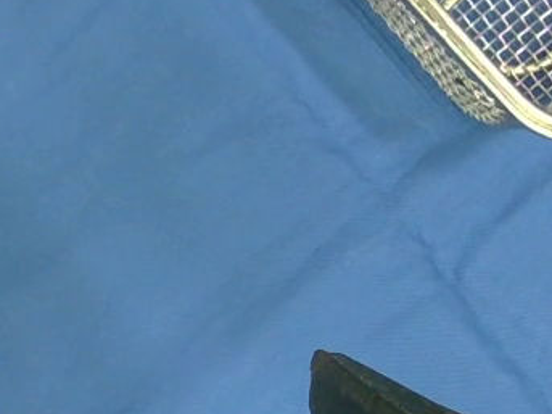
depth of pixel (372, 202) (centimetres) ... 31.0
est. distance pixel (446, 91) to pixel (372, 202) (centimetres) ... 5.1
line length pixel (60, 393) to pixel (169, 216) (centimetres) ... 9.8
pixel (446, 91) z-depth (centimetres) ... 29.8
